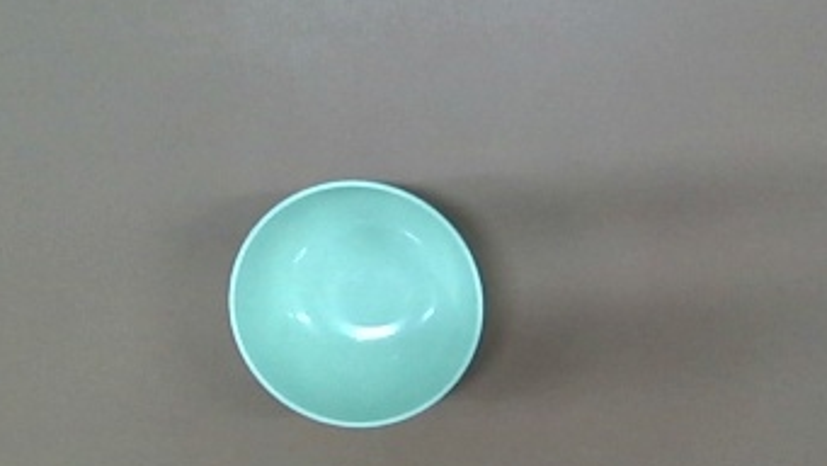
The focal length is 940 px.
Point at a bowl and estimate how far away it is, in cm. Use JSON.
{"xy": [355, 307], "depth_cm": 54.6}
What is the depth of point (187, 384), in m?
0.562
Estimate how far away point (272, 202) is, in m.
0.544
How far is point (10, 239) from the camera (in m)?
0.548
